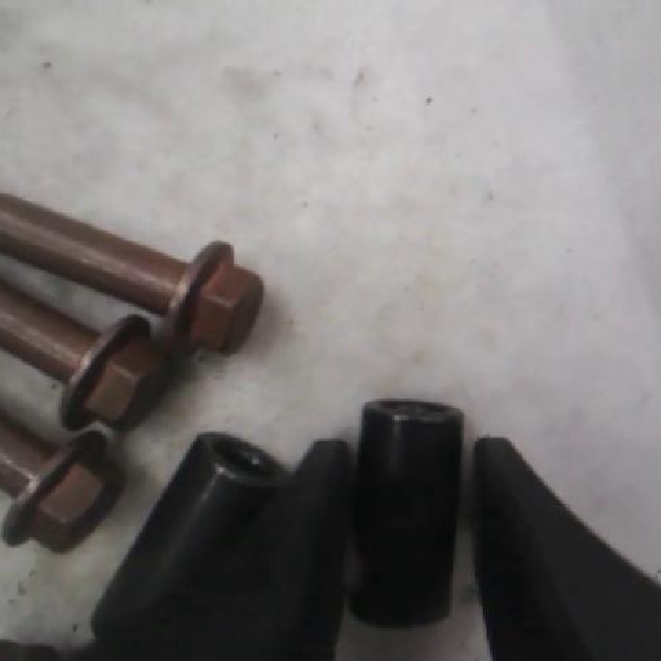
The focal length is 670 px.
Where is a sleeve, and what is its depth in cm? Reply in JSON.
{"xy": [408, 530], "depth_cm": 10.9}
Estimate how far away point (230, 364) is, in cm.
12.1
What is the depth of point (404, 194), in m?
0.123
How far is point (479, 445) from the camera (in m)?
0.114
